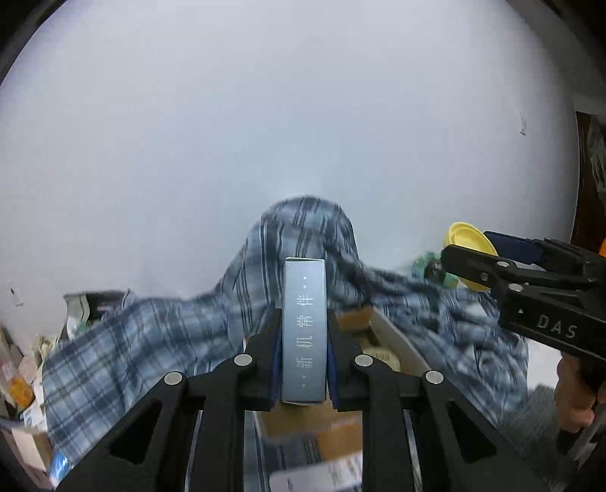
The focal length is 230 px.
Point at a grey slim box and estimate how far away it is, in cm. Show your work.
Location: (303, 299)
Endpoints: (282, 330), (326, 330)
Size in pixels = 326 - 282 = 44 px
Physical size ≈ 2.0 cm
Distance = focal length * physical size / size in pixels = 230 * 2.0 / 44 = 10.5 cm
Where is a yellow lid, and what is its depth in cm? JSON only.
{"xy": [464, 234], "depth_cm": 14.9}
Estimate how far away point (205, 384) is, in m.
0.064
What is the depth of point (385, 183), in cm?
50.9
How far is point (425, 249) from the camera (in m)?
0.625
